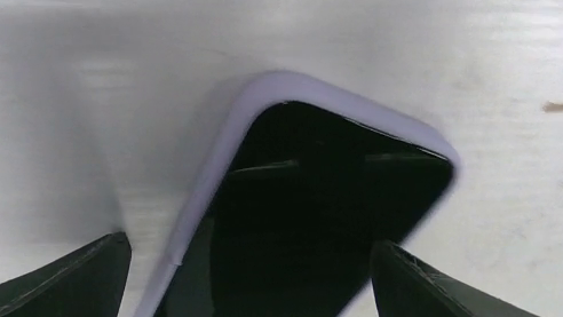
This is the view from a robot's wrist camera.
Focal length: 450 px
Operator: sideways offset the phone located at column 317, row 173 vs gripper
Measure in inches. Leave out the unit. Count right as positive.
Robot: 0.8
Operator: how far do I still have to push forward to be even with the phone
Measure in inches. Leave out the unit.
Robot: 0.3
